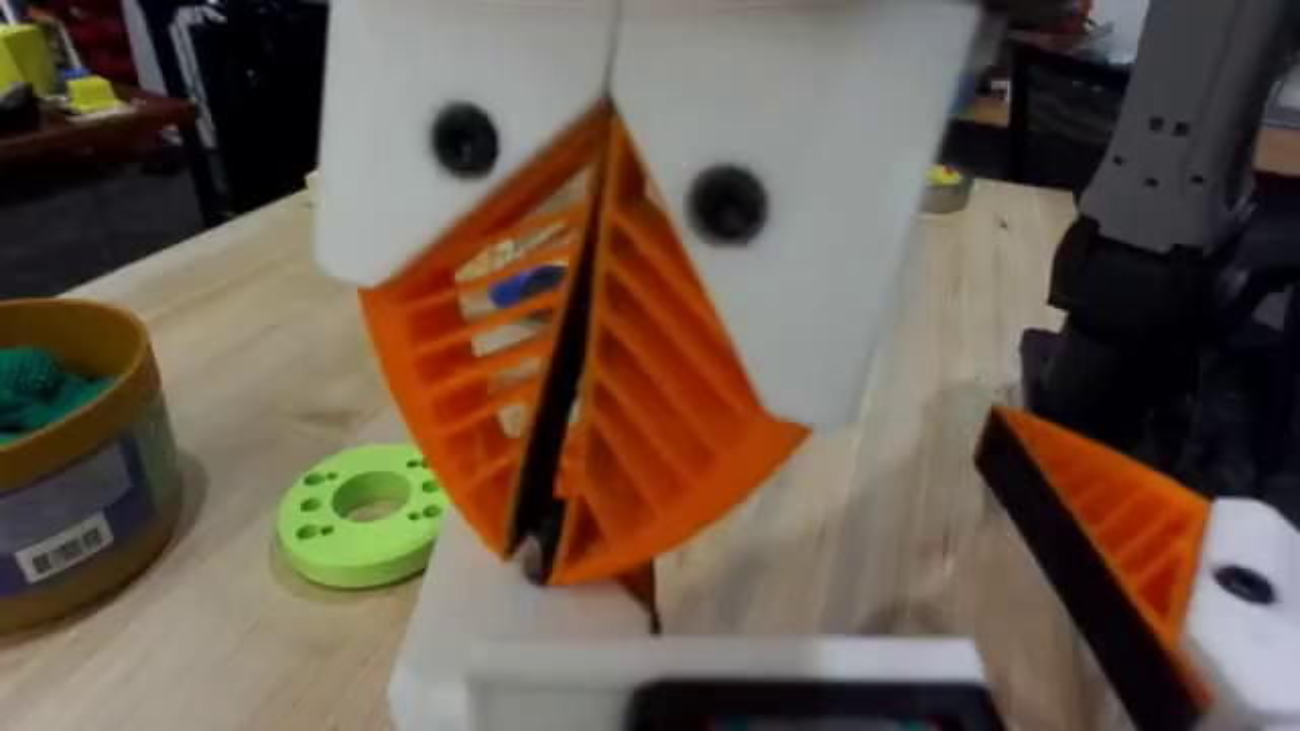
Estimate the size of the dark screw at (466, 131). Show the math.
Physical size ≈ 1.2 cm
Edges: (466, 104), (466, 177)
Size in pixels = 177 - 104 = 73 px
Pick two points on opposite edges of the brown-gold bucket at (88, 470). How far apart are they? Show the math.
Physical size ≈ 14.4 cm
Edges: (90, 303), (90, 602)
Size in pixels = 602 - 303 = 299 px
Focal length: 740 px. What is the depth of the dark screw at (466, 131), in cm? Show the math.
Depth = focal length × physical size / size in pixels = 740 × 1.2 / 73 = 12.2 cm
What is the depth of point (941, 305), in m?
0.611
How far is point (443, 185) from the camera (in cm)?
12.8
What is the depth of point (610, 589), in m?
0.162
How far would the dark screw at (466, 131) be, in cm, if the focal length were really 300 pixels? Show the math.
Depth = focal length × physical size / size in pixels = 300 × 1.2 / 73 = 4.9 cm
